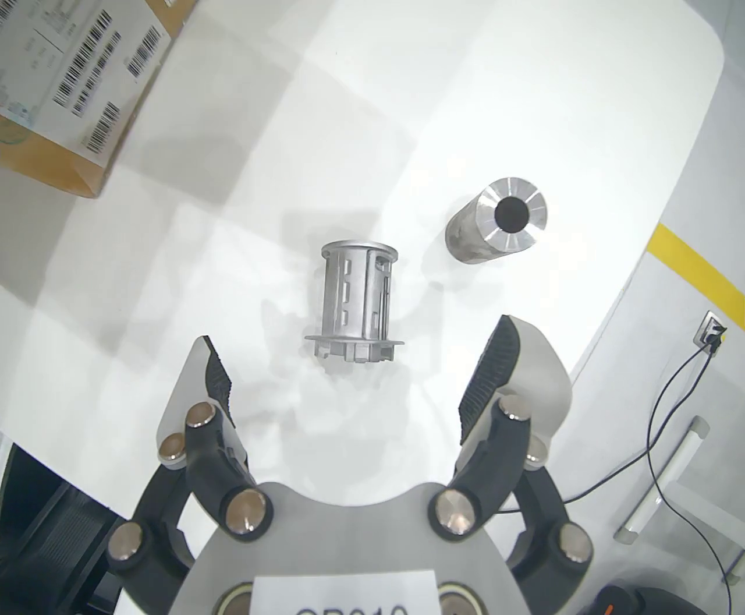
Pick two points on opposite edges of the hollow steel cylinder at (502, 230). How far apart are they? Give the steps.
Real span ≈ 3.5 cm
Opposite edges: (474, 198), (520, 251)
Span in the image = √((520 − 474)² + (251 − 198)²) = 70 px
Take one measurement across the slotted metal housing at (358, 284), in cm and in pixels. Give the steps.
Real span ≈ 6.5 cm
Opposite edges: (351, 361), (363, 242)
Span in the image = √((363 − 351)² + (361 − 242)²) = 120 px
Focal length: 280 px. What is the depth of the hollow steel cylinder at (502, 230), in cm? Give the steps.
Depth = focal length × real span ÷ span in the image = 280 × 3.5 ÷ 70 = 14.0 cm
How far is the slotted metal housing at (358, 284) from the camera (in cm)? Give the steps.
Depth = focal length × real span ÷ span in the image = 280 × 6.5 ÷ 120 = 15.2 cm
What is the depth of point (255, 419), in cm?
20.5
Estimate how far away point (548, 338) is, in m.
0.199
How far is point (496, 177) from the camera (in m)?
0.190
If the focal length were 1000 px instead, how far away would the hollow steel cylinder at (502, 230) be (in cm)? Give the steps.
Depth = focal length × real span ÷ span in the image = 1000 × 3.5 ÷ 70 = 50.0 cm
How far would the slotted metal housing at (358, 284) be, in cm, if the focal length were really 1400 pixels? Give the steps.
Depth = focal length × real span ÷ span in the image = 1400 × 6.5 ÷ 120 = 75.8 cm
